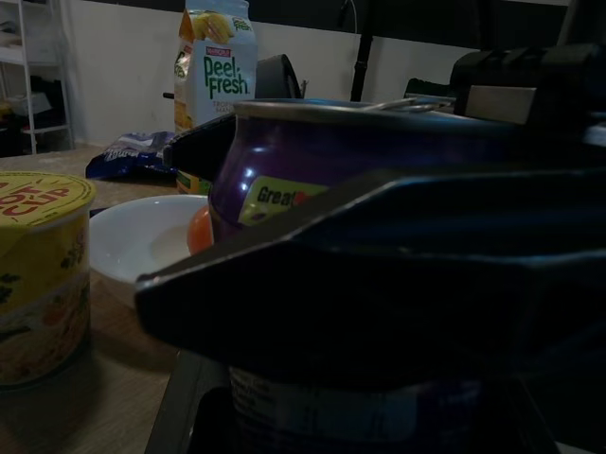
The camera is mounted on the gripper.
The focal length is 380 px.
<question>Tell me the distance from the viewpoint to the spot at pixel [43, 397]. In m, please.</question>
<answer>That's 0.22 m.</answer>
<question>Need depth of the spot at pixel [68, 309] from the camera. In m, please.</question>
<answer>Around 0.22 m.</answer>
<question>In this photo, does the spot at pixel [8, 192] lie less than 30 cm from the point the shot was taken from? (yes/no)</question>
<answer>yes</answer>
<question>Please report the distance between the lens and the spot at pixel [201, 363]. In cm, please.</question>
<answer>I'd say 7 cm.</answer>
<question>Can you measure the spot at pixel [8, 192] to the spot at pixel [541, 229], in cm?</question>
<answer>Looks like 25 cm.</answer>
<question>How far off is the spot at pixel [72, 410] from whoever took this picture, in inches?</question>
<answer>About 8 in.</answer>
